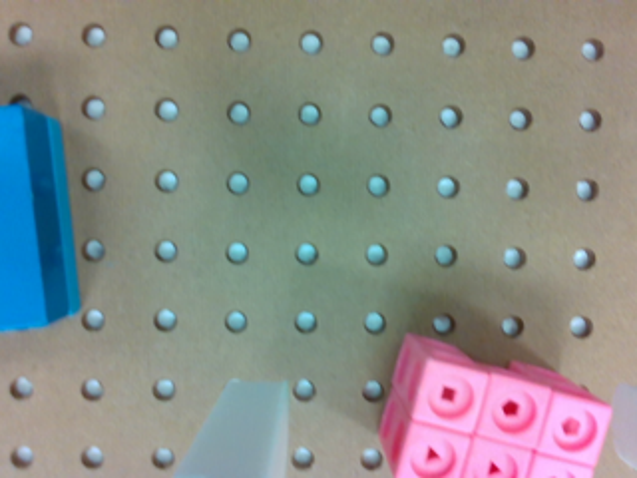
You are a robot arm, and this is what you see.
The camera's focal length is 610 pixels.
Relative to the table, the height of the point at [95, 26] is 0 mm.
